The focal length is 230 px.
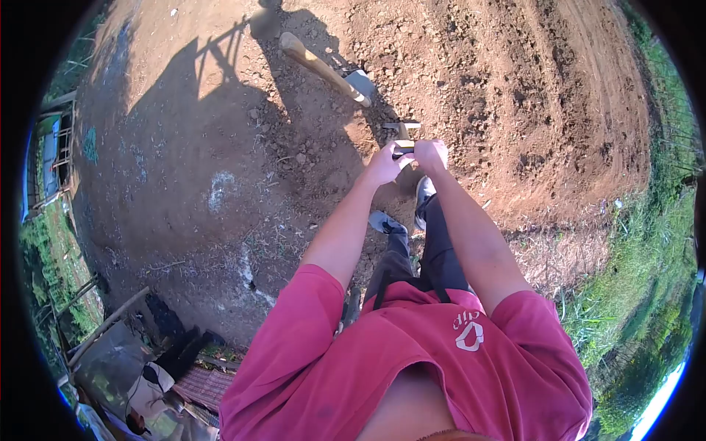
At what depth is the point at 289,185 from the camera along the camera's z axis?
4.131 feet

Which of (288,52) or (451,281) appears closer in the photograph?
(288,52)

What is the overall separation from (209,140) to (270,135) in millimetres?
398

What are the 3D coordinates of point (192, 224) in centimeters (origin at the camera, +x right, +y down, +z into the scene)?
(-120.7, -0.9, 123.0)

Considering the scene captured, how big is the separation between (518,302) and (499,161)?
106.5 centimetres

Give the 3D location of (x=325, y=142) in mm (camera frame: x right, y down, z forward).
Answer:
(-210, -430, 1105)

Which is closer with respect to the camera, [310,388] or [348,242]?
[310,388]

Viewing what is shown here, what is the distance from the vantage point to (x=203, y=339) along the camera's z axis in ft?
5.155

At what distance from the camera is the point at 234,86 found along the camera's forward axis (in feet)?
3.337

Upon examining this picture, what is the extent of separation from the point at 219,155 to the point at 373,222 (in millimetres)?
1032

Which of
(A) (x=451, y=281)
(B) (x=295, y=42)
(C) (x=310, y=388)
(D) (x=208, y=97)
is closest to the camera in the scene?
(C) (x=310, y=388)

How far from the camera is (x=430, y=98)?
3.301ft

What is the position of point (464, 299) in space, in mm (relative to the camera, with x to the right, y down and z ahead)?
(235, 176, 482)

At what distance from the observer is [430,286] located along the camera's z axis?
21.71 inches

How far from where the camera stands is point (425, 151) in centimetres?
47.9

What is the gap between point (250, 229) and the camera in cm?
136.2

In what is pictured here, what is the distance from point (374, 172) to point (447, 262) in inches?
12.05

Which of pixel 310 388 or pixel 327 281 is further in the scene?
pixel 327 281

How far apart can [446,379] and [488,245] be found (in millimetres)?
212

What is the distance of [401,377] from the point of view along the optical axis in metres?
0.194

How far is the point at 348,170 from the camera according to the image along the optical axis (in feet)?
3.776

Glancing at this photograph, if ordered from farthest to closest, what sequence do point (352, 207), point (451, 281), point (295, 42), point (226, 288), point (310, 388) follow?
point (226, 288), point (451, 281), point (352, 207), point (295, 42), point (310, 388)

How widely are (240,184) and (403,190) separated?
0.990 metres
